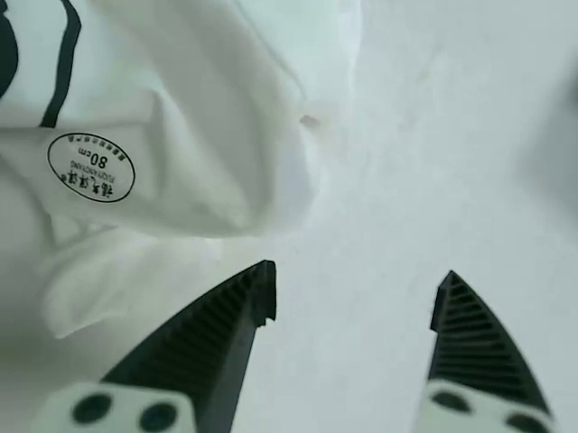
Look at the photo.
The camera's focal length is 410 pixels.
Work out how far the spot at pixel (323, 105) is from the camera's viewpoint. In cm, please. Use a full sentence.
The camera sees the spot at pixel (323, 105) at a depth of 17.6 centimetres.
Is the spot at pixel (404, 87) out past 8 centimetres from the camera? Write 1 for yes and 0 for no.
1
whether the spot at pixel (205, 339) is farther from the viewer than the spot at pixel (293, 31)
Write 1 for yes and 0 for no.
0
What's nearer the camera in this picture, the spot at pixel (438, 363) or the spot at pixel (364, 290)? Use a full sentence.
For the spot at pixel (438, 363) versus the spot at pixel (364, 290), closer to the camera is the spot at pixel (438, 363).
